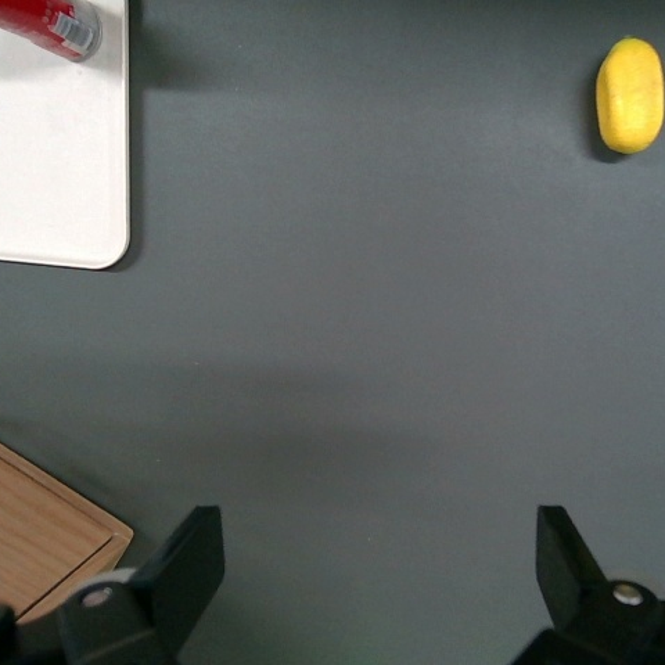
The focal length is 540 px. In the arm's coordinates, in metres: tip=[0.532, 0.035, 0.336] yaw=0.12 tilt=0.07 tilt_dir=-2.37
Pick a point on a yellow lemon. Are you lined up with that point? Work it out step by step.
Yellow lemon: pixel (629, 76)
Where the gripper would land: (417, 329)
Error right in the picture ≈ 0.166 m
Error up in the picture ≈ 0.201 m
Picture right, in the arm's axes = (cos(yaw), sin(yaw)) = (cos(0.12), sin(0.12)) = (0.993, 0.120)
Picture up, in the arm's axes = (-sin(yaw), cos(yaw)) = (-0.120, 0.993)
Move = error right × picture right + error up × picture up = 0.166 × (0.993, 0.120) + 0.201 × (-0.120, 0.993) = (0.141, 0.220) m
New position = tip + move = (0.532, 0.035) + (0.141, 0.220) = (0.673, 0.255) m
Length of the move = √(0.141² + 0.220²) = 0.261 m
Lined up (within 0.02 m)? 0.261 ≥ 0.02, so no
